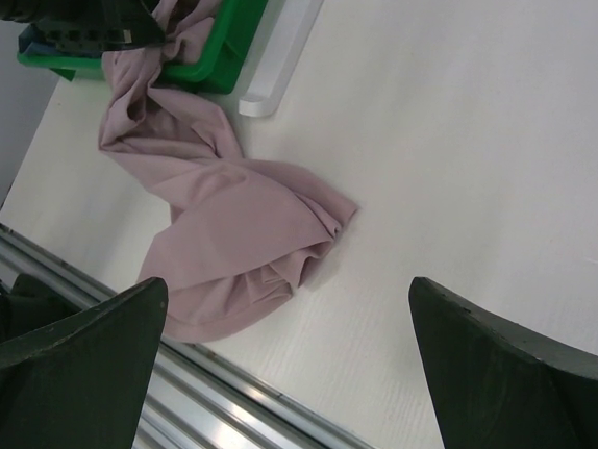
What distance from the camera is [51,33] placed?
321mm

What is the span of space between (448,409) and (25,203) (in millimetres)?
647

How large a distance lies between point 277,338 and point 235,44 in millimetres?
300

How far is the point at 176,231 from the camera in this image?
36.6cm

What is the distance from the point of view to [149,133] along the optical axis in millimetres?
433

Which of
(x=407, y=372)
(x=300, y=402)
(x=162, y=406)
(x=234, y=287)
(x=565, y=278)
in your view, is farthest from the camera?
(x=162, y=406)

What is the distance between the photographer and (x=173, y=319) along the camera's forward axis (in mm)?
390

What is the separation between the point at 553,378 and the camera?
0.224 feet

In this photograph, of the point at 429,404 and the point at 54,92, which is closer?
the point at 429,404

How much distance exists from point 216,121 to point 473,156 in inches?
9.73

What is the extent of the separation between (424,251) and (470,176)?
0.067 metres

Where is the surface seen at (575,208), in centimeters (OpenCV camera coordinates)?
(18.8, -1.1, 27.5)

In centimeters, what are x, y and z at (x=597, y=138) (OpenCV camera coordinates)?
(20.6, -6.0, 28.0)

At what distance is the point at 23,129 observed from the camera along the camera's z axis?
659 millimetres

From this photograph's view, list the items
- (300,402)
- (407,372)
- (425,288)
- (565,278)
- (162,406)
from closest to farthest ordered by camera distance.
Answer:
(425,288), (565,278), (407,372), (300,402), (162,406)

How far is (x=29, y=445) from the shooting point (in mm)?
71

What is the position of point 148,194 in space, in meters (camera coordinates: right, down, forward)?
(-0.173, -0.035, 0.469)

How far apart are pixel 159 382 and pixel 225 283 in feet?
0.425

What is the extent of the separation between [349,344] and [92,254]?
1.108 ft

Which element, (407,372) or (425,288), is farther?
(407,372)

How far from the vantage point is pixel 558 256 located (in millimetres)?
272

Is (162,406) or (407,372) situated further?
(162,406)

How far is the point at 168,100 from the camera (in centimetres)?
41.2
